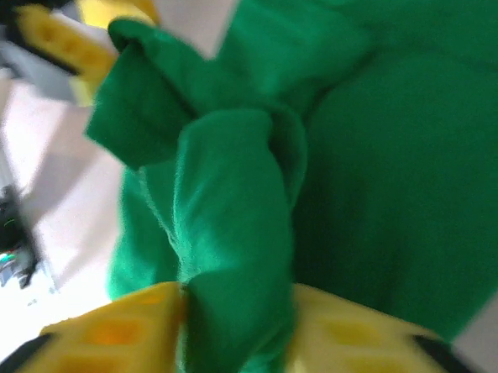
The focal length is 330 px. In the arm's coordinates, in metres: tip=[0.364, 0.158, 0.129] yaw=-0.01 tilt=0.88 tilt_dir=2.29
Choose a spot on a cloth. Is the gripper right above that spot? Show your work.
Cloth: at (368, 88)
Spot straight below the gripper: (350, 268)
Error right in the image ~ 0.013 m
Error up in the image ~ 0.096 m
Image right, in the arm's axes = (cos(yaw), sin(yaw)) = (cos(-0.01), sin(-0.01)) = (1.000, -0.010)
Image up, in the arm's axes = (-sin(yaw), cos(yaw)) = (0.010, 1.000)
Move = error right * image right + error up * image up = 0.013 * (1.000, -0.010) + 0.096 * (0.010, 1.000) = (0.014, 0.096) m
New position = tip + move = (0.364, 0.158) + (0.014, 0.096) = (0.378, 0.254) m
Length of the move = sqrt(0.014**2 + 0.096**2) = 0.097 m
Lined up (within 0.02 m)? 0.097 >= 0.02, so no
